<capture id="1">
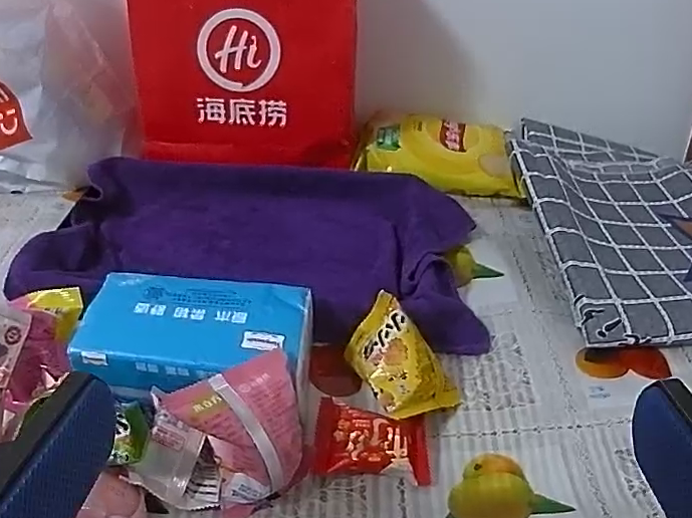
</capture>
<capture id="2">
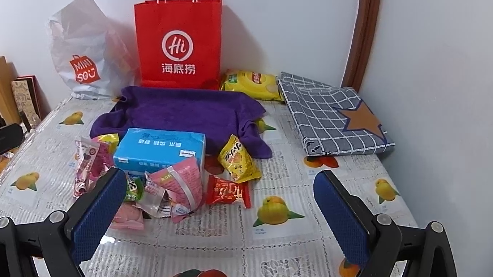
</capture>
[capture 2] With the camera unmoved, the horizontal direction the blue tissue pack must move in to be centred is right.
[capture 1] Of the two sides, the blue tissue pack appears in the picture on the left.
